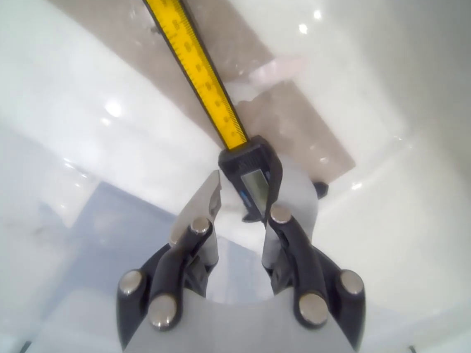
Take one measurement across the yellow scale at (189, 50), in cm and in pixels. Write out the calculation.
Real size ≈ 1.4 cm
Edge pixels: (177, 58), (202, 44)
Size in the image = √((202 − 177)² + (58 − 44)²) = 29 px
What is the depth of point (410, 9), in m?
0.091
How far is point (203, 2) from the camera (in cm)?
8.9
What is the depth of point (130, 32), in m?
0.095
